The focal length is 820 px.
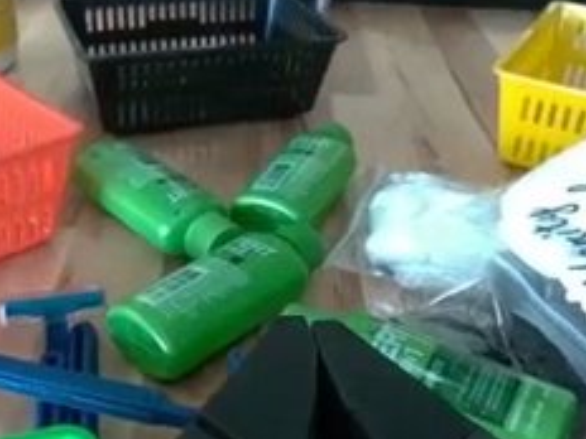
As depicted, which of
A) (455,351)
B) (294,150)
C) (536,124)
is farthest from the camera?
(536,124)

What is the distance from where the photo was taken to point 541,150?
45.8 cm

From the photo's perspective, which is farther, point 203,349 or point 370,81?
point 370,81

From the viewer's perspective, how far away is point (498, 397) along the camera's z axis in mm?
269

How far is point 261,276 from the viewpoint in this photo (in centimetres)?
33.0

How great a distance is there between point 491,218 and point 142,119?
0.669 feet

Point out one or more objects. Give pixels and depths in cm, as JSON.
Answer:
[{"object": "green bottle", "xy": [208, 304], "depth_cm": 31.0}]

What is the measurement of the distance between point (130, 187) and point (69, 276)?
2.06 inches

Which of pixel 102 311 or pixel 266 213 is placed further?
pixel 266 213

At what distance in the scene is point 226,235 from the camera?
35.5cm

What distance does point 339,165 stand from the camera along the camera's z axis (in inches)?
16.35

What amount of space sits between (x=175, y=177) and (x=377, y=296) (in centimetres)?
11.1

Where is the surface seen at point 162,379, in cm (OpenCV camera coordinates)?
(-4.9, 6.0, 30.3)

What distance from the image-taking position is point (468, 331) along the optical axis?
0.317 m

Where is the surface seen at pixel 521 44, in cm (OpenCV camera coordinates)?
(13.1, -10.2, 48.5)

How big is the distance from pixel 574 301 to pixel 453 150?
20.0 cm

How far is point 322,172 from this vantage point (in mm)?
401

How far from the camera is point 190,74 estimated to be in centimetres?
45.9
